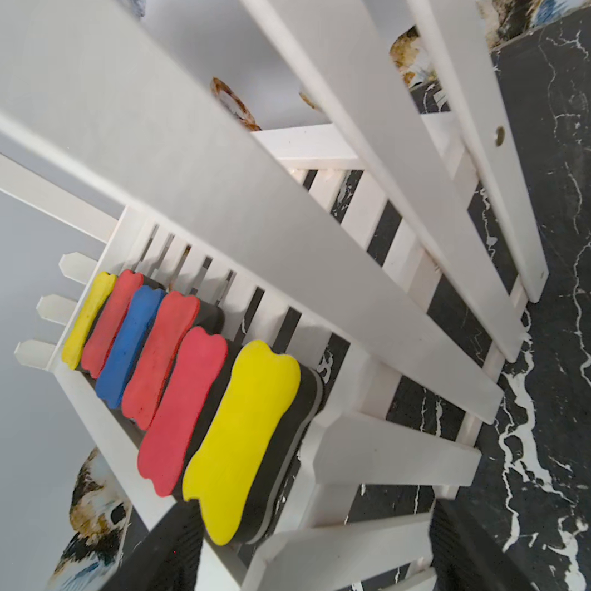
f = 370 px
**Question:** Align with the yellow eraser at (105,281): left or right?
**Answer:** Left.

**Question:** Under 11 cm from my fingertips to the blue eraser at (146,299)? Return a boolean.
**Answer:** False

**Question:** How far should I advance the hand so its fingertips are level with the yellow eraser at (105,281)?
**Answer:** About 21.7 cm.

